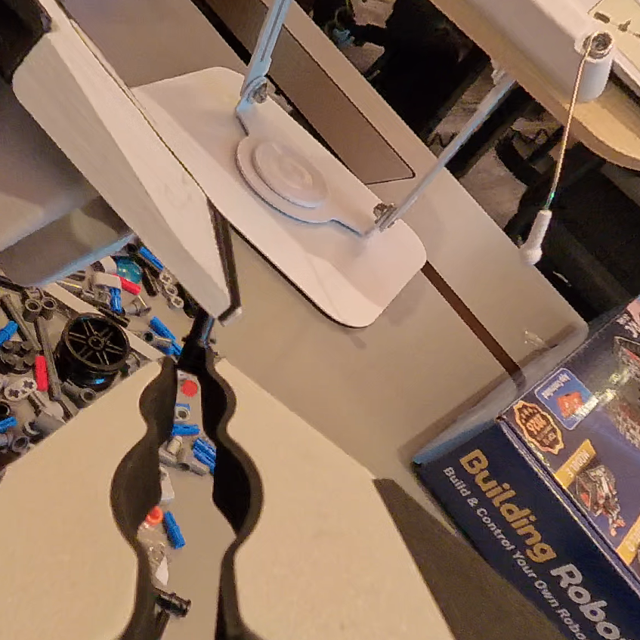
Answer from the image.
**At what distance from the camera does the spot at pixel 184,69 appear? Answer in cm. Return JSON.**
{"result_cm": 49.6}

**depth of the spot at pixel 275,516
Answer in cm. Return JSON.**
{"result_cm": 8.4}

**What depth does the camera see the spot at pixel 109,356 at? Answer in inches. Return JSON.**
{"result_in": 10.1}

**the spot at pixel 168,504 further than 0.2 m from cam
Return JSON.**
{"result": true}

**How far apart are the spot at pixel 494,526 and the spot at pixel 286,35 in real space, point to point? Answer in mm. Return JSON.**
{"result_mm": 516}

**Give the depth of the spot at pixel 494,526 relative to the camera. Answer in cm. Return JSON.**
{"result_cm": 32.9}

